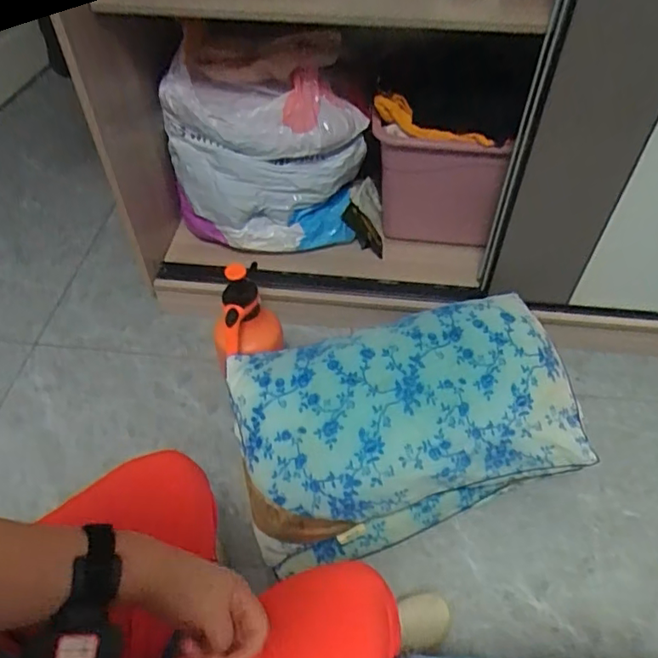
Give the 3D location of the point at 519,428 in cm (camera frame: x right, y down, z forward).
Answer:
(35.6, 18.6, 105.9)

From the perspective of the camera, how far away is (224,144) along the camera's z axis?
4.791 ft

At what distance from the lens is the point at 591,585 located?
1.069 meters

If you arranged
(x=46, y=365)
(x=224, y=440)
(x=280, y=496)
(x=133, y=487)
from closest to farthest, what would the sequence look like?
(x=133, y=487)
(x=280, y=496)
(x=224, y=440)
(x=46, y=365)

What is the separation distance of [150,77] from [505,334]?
3.605 ft

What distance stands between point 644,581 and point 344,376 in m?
0.687

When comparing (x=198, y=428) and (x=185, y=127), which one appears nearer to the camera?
(x=198, y=428)

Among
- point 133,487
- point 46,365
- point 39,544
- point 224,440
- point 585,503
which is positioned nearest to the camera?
point 39,544

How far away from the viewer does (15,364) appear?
1.411 metres

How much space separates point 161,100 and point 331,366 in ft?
3.116

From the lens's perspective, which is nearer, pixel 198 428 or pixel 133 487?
pixel 133 487

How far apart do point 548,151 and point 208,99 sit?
0.859m

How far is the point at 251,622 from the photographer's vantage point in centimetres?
48.1

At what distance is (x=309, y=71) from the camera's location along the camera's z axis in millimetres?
1313

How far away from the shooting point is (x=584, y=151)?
3.198ft

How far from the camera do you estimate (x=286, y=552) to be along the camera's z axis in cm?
100.0

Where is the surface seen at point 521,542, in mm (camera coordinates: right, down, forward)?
(380, 422, 1121)

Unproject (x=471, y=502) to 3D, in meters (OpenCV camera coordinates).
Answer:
(0.286, 0.347, 1.139)

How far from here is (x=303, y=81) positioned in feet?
4.592

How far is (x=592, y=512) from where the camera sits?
114.4 centimetres

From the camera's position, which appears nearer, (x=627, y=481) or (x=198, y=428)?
(x=627, y=481)

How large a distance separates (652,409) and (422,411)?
62.9 centimetres

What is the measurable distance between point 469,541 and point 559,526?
0.612ft
